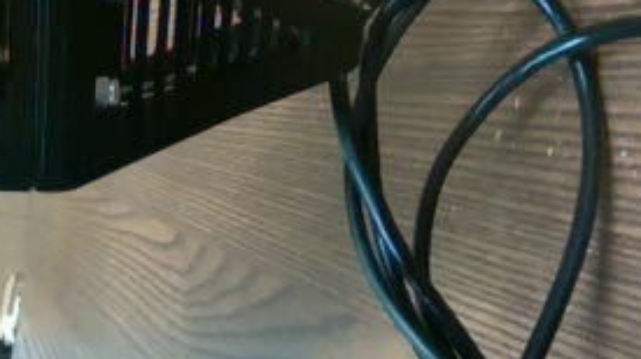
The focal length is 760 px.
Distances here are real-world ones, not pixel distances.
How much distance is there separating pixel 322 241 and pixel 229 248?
85 mm

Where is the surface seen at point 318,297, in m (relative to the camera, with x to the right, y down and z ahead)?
(-0.002, 0.047, 0.308)

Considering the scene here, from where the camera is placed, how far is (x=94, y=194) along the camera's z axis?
0.612 m

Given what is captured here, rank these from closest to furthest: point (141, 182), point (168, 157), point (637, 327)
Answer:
1. point (637, 327)
2. point (168, 157)
3. point (141, 182)

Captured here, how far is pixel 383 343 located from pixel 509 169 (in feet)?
0.254

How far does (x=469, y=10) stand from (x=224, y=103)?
0.112 meters

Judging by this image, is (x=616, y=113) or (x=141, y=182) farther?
(x=141, y=182)

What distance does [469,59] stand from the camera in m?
0.251

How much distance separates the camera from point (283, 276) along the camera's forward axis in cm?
33.4

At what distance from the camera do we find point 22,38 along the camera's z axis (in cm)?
13.9

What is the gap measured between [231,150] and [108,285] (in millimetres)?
216

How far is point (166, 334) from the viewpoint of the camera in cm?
44.1

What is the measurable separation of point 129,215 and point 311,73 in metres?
0.370

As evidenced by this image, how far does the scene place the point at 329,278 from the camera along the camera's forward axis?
11.88 inches

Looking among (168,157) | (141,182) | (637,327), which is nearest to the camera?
(637,327)

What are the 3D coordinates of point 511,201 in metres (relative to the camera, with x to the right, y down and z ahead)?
(0.053, 0.007, 0.230)

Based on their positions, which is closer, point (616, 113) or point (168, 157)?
point (616, 113)

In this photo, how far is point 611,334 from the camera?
7.78 inches

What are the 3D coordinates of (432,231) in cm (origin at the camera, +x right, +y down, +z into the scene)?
(3.5, 1.7, 25.5)

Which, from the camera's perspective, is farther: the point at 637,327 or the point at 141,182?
the point at 141,182

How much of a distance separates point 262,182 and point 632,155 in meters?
0.190

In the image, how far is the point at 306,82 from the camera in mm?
183

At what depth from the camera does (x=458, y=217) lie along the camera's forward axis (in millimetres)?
247
